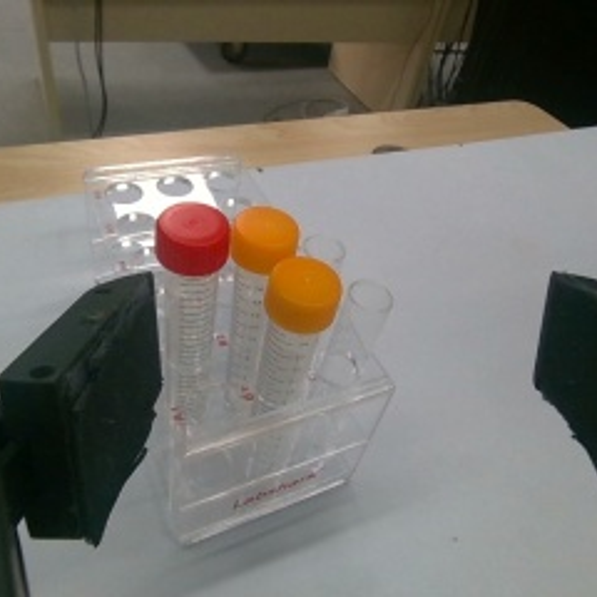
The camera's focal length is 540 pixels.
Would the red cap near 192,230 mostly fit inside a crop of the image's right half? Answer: no
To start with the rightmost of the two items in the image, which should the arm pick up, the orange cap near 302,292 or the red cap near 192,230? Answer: the orange cap
